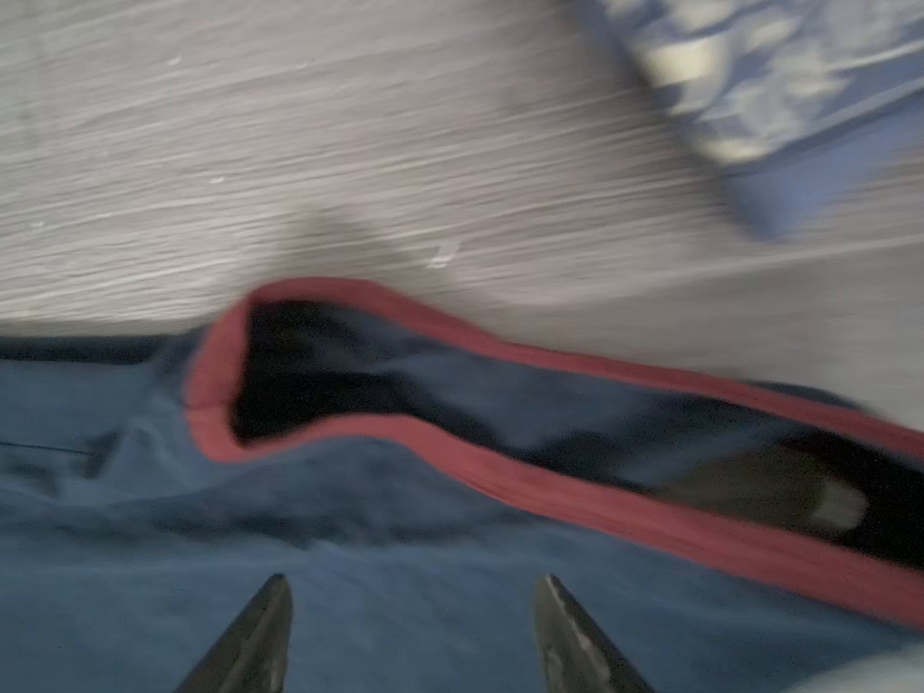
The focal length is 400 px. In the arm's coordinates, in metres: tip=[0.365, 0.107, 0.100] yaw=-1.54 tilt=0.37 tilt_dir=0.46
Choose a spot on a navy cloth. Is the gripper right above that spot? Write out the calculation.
Navy cloth: pixel (70, 551)
Where the gripper would land: (446, 469)
Error right in the picture ≈ -0.187 m
Error up in the picture ≈ -0.051 m
Picture right, in the arm's axes = (cos(yaw), sin(yaw)) = (cos(-1.54), sin(-1.54)) = (0.031, -1.000)
Picture up, in the arm's axes = (-sin(yaw), cos(yaw)) = (1.000, 0.031)
Move = error right * picture right + error up * picture up = -0.187 * (0.031, -1.000) + (-0.051) * (1.000, 0.031) = (-0.057, 0.185) m
Goal = tip + move = (0.365, 0.107) + (-0.057, 0.185) = (0.308, 0.292) m
Length of the move = sqrt((-0.057)^2 + 0.185^2) = 0.194 m
Lined up (within 0.02 m)? 0.194 >= 0.02, so no
